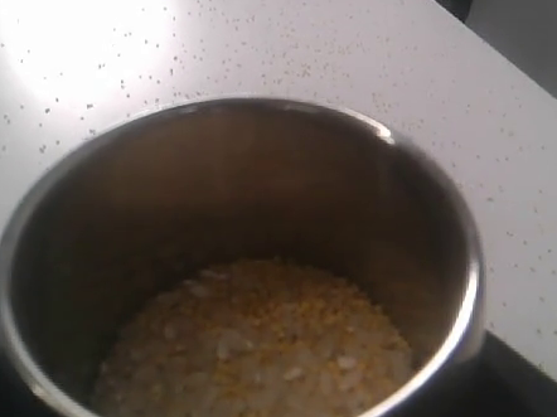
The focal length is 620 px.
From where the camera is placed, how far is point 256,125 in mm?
119

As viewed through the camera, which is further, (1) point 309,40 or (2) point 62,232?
(1) point 309,40

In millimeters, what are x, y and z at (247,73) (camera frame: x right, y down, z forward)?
(-22, -96, 441)

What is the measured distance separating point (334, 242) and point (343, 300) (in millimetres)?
12

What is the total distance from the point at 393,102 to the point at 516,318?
17.9cm

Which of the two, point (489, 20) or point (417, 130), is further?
point (489, 20)

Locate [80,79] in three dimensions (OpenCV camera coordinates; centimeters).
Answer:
(-13.7, -8.8, 42.1)

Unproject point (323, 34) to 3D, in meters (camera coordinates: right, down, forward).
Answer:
(0.035, -0.137, 0.489)

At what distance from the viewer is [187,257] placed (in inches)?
5.26

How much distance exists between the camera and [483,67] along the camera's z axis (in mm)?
468

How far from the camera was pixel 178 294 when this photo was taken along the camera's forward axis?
13.4cm

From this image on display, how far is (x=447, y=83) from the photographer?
447 mm

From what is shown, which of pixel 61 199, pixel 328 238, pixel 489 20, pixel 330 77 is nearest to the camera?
pixel 61 199

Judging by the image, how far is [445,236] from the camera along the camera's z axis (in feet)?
0.335

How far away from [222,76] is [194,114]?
0.328 metres

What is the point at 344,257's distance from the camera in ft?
0.425

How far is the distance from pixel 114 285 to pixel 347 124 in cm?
5.5

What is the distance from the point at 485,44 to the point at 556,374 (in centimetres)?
29.5

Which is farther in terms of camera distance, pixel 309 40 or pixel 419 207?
pixel 309 40

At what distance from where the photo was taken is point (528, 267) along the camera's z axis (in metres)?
0.324

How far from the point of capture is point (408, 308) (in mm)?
117

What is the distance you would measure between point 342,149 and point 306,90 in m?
0.320

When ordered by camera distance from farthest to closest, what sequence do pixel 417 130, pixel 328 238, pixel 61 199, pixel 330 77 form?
1. pixel 330 77
2. pixel 417 130
3. pixel 328 238
4. pixel 61 199
